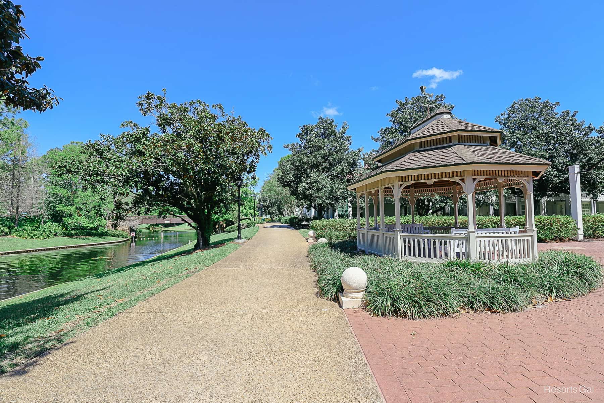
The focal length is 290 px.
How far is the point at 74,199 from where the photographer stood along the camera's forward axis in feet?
124

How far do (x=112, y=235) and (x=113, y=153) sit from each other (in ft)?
102

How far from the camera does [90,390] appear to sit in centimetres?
316

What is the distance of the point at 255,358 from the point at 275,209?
6959 cm

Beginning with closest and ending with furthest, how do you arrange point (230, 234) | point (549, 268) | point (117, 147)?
point (549, 268), point (117, 147), point (230, 234)

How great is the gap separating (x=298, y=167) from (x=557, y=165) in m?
21.3

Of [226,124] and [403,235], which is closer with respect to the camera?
[403,235]

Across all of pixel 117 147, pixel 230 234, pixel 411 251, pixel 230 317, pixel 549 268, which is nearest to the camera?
pixel 230 317

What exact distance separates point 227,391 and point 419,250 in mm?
8294

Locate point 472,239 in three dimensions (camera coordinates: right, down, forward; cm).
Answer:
(447, 99, 765)

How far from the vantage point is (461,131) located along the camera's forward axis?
928 centimetres

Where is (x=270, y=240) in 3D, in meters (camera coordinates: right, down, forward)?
(-2.23, 2.78, 21.03)

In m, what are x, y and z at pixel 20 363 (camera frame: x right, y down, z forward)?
(-3.67, 2.11, 3.82)

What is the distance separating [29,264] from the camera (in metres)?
19.2

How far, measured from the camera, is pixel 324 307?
6.01 meters

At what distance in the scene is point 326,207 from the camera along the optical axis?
30234 millimetres

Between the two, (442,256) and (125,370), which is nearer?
(125,370)

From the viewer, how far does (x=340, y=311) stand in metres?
5.77

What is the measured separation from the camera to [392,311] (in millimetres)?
5453

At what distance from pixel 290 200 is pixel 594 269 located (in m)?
51.9

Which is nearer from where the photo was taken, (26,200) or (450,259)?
(450,259)

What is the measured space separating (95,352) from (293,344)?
276 centimetres

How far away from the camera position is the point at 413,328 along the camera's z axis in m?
4.86
